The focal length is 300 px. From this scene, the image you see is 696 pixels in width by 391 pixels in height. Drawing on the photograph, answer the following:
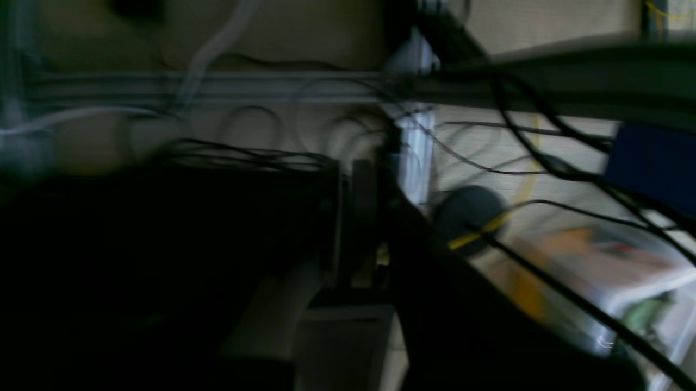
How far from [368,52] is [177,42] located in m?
0.316

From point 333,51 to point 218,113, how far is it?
22.9cm

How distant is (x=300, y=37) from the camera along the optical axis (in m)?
0.494

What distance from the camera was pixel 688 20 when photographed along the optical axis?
0.535 m

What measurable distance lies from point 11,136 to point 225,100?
1.153 ft

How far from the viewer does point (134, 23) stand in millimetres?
461

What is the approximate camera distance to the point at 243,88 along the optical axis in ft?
1.683

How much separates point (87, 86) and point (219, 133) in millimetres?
219

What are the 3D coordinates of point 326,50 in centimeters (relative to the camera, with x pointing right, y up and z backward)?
(-4.7, 25.4, -50.5)

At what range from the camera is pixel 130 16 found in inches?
17.95

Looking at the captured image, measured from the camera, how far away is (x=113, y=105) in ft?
1.642

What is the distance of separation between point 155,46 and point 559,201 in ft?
2.850

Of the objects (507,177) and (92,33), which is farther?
(507,177)

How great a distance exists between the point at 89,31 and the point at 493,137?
2.434 ft

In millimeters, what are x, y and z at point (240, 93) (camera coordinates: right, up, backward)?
(-199, 184, -516)

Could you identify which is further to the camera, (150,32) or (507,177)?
(507,177)

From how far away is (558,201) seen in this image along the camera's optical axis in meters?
0.686

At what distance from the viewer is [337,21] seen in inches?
19.33

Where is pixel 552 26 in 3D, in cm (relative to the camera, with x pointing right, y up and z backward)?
(36.0, 31.3, -53.0)

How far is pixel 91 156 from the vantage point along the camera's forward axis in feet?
1.709
